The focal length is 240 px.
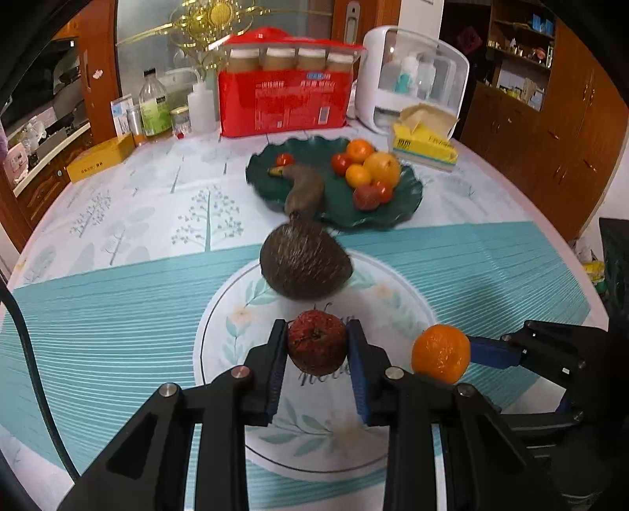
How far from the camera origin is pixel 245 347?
170 mm

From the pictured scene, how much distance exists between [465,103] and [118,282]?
8.296 ft

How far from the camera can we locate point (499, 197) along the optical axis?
14.93 inches

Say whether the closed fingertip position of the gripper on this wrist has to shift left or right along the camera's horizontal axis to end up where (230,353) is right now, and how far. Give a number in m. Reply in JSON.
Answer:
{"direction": "left", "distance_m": 0.061}

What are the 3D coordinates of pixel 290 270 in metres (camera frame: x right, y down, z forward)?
(-0.014, 0.002, 0.156)

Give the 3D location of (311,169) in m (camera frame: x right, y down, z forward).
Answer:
(-0.002, -0.115, 0.270)

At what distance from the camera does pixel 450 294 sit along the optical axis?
215mm

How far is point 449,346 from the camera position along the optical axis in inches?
4.66

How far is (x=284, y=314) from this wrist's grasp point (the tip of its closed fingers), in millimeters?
65

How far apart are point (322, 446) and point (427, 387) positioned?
10.1 centimetres

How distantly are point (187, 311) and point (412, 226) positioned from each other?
0.262 m

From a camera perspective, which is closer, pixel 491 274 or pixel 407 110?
pixel 491 274

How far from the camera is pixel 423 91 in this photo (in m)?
0.412

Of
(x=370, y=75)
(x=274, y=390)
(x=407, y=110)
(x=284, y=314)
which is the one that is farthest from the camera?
(x=370, y=75)

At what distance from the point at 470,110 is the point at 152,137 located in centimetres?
233.8

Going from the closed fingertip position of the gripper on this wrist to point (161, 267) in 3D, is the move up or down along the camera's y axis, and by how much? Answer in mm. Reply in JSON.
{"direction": "up", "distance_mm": 34}

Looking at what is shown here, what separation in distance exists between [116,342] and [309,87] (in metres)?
0.513

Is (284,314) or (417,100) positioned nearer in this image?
(284,314)

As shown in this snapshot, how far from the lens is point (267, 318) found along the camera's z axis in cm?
18.8

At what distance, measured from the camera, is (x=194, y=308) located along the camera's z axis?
18.7cm

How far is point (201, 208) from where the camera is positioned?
273mm

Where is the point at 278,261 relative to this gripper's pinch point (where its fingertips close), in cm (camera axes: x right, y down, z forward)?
(-2.2, -3.8, 2.8)

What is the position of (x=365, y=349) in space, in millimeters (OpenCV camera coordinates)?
(21, 34, 93)

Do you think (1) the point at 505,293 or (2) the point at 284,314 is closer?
(2) the point at 284,314

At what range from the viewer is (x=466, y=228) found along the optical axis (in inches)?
11.35

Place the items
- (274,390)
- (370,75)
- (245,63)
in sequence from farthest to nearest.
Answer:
(370,75)
(245,63)
(274,390)

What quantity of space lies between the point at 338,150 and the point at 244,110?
20.3 cm
